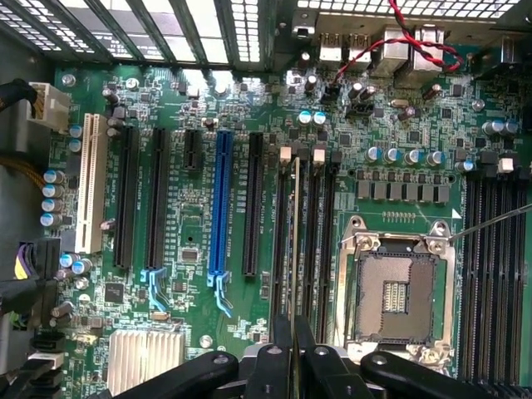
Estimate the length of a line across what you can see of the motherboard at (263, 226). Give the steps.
Actual span ≈ 31.0 cm
Edge pixels: (48, 233), (524, 218)
Apparent span = √((524 − 48)² + (233 − 218)²) = 476 px
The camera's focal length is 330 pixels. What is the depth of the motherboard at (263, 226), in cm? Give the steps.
Distance = focal length × actual span ÷ apparent span = 330 × 31.0 ÷ 476 = 21.5 cm
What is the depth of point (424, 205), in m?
0.214
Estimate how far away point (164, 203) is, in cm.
21.1
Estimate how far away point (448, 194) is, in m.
0.208
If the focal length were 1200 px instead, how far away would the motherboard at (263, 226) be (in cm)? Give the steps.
Distance = focal length × actual span ÷ apparent span = 1200 × 31.0 ÷ 476 = 78.2 cm
